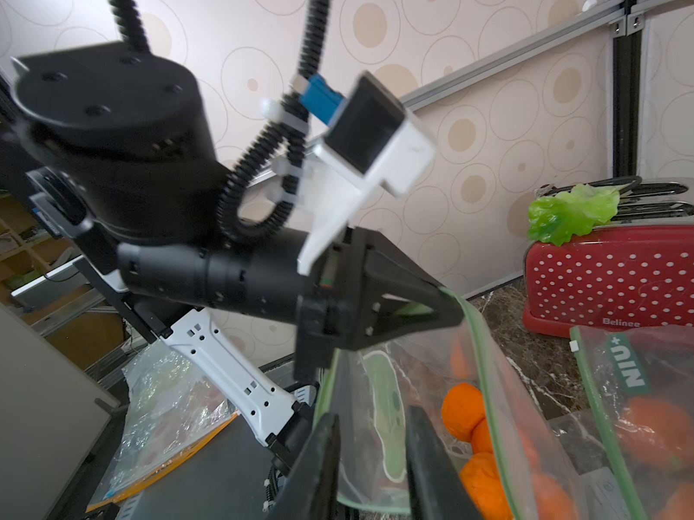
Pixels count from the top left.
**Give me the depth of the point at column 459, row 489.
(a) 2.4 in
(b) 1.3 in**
(a)

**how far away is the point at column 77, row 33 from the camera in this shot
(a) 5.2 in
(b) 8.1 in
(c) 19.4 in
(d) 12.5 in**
(c)

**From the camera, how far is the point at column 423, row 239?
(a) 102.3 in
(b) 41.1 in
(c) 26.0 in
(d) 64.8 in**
(c)

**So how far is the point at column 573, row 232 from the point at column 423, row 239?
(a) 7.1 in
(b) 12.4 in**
(b)

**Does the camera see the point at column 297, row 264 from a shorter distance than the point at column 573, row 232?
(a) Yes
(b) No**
(a)

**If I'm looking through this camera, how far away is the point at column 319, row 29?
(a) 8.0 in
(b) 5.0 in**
(b)

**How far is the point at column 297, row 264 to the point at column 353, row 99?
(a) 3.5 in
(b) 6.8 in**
(a)

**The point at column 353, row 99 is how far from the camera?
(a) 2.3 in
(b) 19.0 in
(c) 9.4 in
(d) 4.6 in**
(d)

